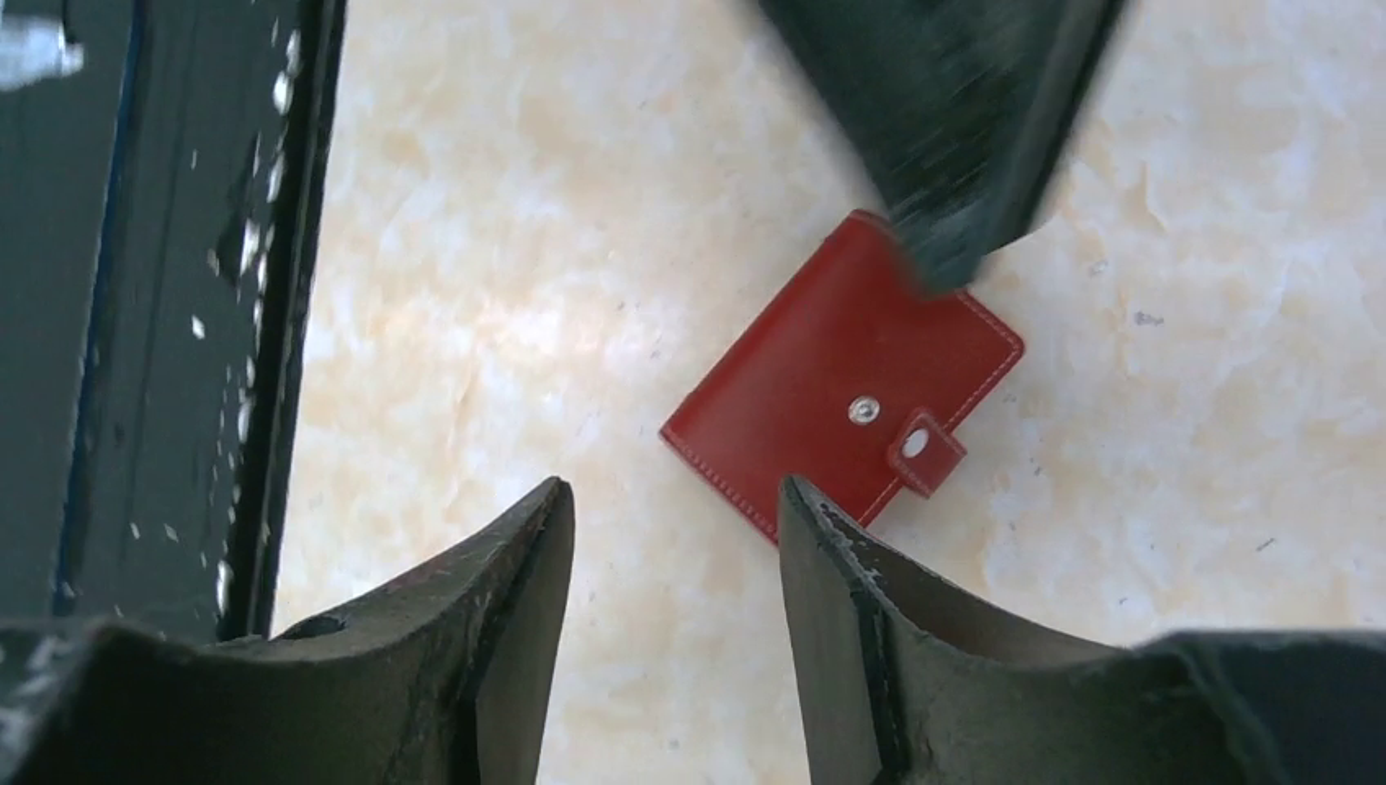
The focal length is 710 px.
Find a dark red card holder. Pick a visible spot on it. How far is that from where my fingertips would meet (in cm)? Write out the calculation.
Where the fingertips would meet: at (674, 495), depth ≈ 14.9 cm
Dark red card holder: at (834, 399), depth ≈ 23.4 cm
Ahead = object depth - fingertip depth = 23.4 - 14.9 = 8.5 cm
Right of the fingertips ≈ 5.1 cm
Down from the fingertips ≈ -2.0 cm
Distance = √(ahead² + right² + down²) = √(8.5² + 5.1² + (-2.0)²) = 10.1 cm
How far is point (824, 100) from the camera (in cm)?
11.9
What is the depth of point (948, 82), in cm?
10.7
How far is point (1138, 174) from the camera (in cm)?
25.7
